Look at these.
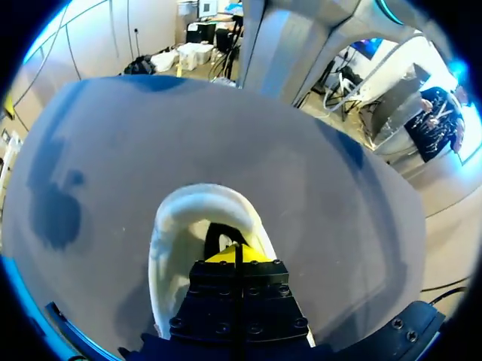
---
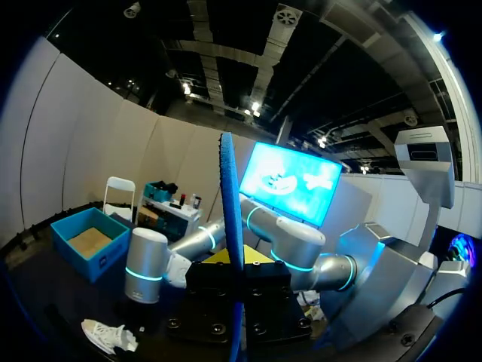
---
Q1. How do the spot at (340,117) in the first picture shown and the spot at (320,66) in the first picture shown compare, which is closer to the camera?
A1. That would be the spot at (320,66) in the first picture shown.

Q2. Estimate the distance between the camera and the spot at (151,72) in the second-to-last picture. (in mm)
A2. 1406 mm from the camera.

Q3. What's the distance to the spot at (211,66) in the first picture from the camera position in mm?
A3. Its depth is about 1655 mm.

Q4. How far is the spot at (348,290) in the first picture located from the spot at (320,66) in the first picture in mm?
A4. Estimated: 695 mm.

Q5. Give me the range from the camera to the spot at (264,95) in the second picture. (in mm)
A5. Somewhere near 4717 mm.

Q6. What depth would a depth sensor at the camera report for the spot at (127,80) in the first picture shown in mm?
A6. 257 mm from the camera.

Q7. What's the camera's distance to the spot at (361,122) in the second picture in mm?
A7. The camera is 3759 mm from the spot at (361,122) in the second picture.

